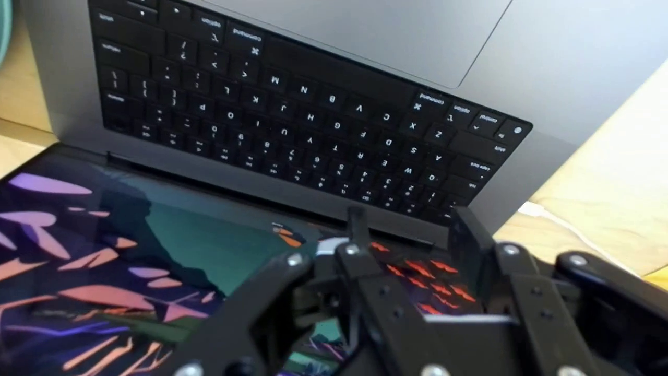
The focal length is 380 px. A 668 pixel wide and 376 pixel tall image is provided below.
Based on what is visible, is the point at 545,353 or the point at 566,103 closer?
the point at 545,353

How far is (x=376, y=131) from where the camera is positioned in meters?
0.262

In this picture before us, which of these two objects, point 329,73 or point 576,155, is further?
point 576,155

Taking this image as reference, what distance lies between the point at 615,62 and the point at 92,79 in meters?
0.319

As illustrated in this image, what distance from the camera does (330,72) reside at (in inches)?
9.26

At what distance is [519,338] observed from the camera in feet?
0.282

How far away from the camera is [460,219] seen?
0.153 m

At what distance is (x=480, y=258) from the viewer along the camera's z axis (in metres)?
0.132

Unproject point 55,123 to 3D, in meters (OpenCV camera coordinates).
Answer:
(-0.202, -0.047, 0.276)

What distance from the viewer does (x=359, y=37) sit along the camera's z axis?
22.0 centimetres

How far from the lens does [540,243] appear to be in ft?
1.154

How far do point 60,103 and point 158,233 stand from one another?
114mm

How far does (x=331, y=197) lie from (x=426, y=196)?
0.247ft

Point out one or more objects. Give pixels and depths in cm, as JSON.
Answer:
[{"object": "keyboard", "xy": [292, 109], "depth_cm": 25.4}]

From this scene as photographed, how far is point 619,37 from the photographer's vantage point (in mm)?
210

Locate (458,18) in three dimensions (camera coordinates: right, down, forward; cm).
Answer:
(6.7, -9.3, 20.9)

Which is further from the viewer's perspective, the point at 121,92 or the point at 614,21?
the point at 121,92

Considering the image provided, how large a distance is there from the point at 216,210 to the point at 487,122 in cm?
20.2
